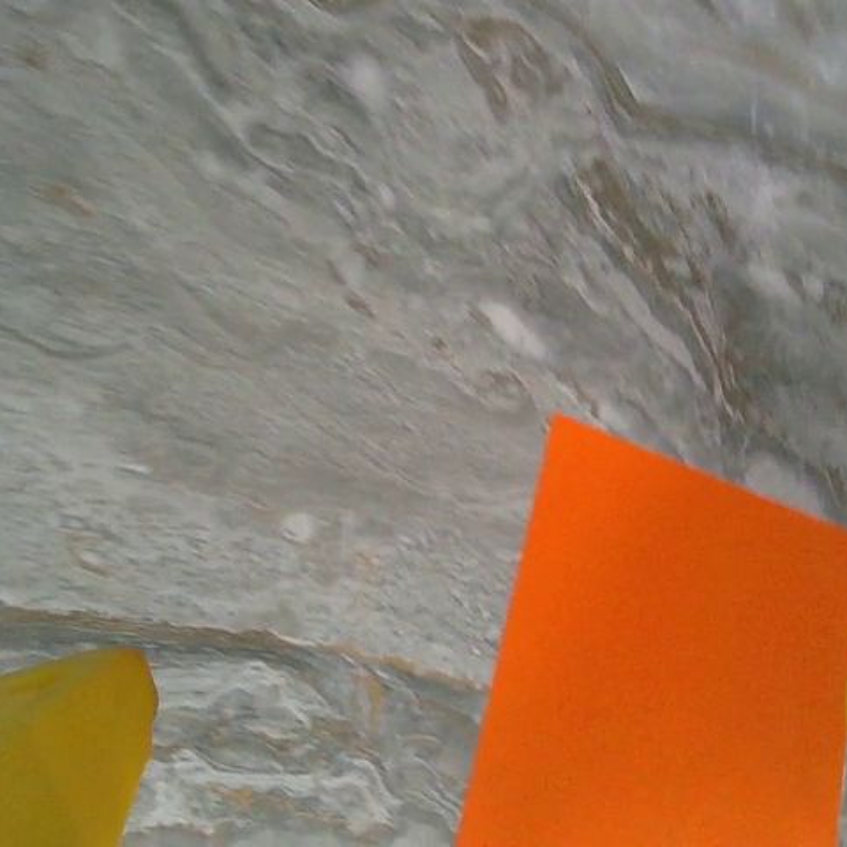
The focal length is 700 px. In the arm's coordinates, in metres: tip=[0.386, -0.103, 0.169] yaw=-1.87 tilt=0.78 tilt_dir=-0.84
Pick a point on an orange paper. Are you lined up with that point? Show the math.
Orange paper: pixel (664, 710)
Going straight down, the gripper lands at: (286, 614)
Offset right in the picture ≈ 0.157 m
Offset up in the picture ≈ -0.043 m
Picture right, in the arm's axes = (cos(yaw), sin(yaw)) = (cos(-1.87), sin(-1.87)) = (-0.295, -0.956)
Picture up, in the arm's axes = (-sin(yaw), cos(yaw)) = (0.956, -0.295)
Move = offset right × picture right + offset up × picture up = 0.157 × (-0.295, -0.956) + (-0.043) × (0.956, -0.295) = (-0.087, -0.137) m
Goal = tip + move = (0.386, -0.103) + (-0.087, -0.137) = (0.299, -0.240) m
Length of the move = √((-0.087)² + (-0.137)²) = 0.162 m
Lined up (within 0.02 m)? 0.162 ≥ 0.02, so no
